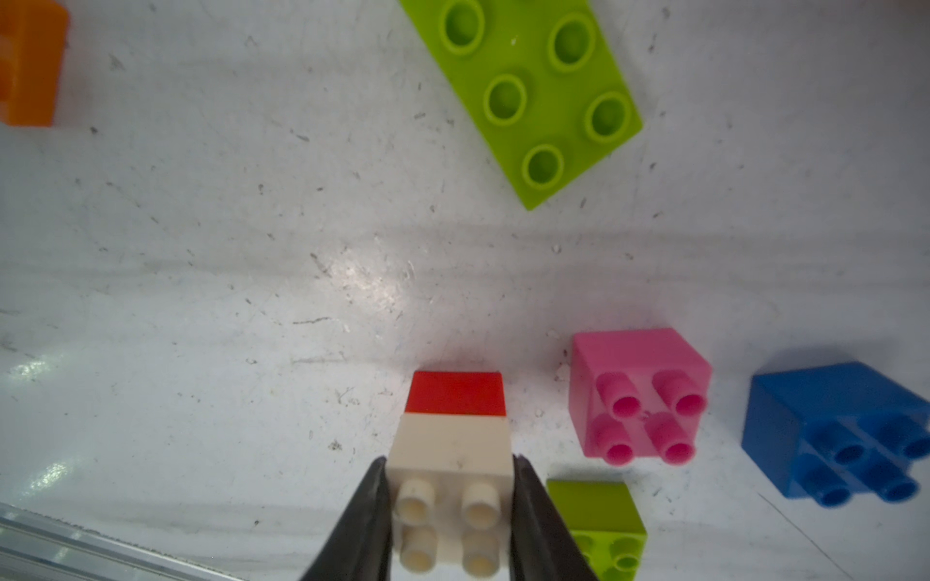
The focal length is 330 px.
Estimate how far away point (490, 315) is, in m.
0.107
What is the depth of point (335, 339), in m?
0.113
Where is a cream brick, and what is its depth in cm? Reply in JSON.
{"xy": [453, 442], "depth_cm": 8.5}
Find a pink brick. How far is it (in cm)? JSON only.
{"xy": [640, 392], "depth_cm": 9.1}
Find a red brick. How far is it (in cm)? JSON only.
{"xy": [456, 392], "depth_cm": 10.3}
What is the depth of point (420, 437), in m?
0.086
